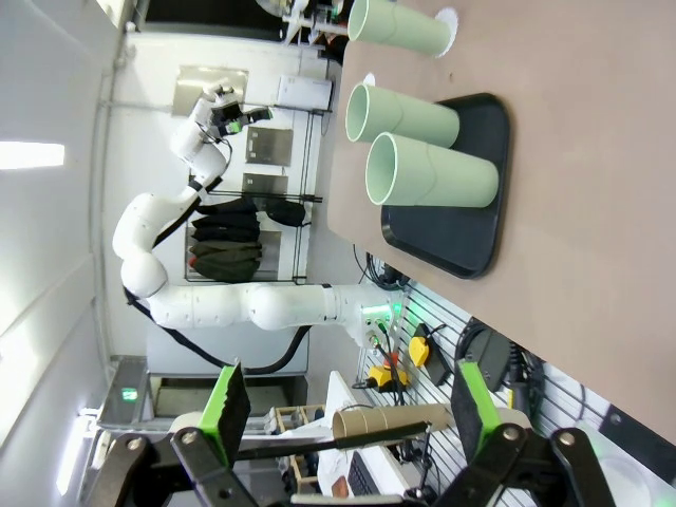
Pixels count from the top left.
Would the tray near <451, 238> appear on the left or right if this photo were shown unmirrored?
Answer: right
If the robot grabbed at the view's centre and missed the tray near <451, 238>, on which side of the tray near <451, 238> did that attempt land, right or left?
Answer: left
